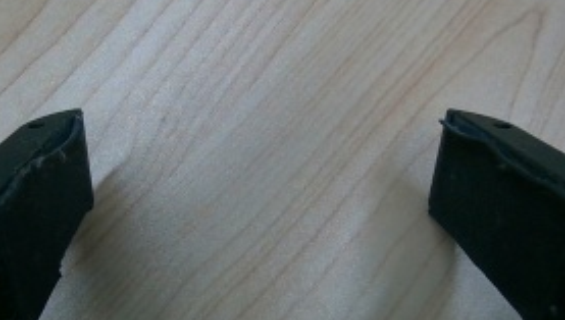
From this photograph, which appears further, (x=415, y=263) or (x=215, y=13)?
(x=215, y=13)

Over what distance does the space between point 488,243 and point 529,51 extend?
72 mm

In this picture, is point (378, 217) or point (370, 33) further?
point (370, 33)

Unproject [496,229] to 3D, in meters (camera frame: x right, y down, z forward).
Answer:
(0.035, 0.011, 0.078)

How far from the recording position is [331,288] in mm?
97

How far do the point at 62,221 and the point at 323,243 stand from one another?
5.5 cm

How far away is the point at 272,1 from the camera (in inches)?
4.94

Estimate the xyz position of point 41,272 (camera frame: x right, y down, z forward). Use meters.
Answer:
(-0.038, 0.018, 0.067)

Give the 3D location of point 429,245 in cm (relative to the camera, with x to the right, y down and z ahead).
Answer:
(3.2, 1.9, 10.3)

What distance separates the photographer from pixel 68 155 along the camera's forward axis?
7.5cm

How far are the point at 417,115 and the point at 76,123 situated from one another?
3.20 inches

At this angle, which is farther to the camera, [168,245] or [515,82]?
[515,82]

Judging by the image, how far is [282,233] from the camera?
10.0 cm

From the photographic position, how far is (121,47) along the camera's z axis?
0.376 ft

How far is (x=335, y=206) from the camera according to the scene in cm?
10.4

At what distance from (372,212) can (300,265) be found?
0.021m

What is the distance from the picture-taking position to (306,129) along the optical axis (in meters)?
0.111

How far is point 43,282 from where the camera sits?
6.8 cm

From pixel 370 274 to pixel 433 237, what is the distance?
0.056ft

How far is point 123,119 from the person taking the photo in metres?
0.107
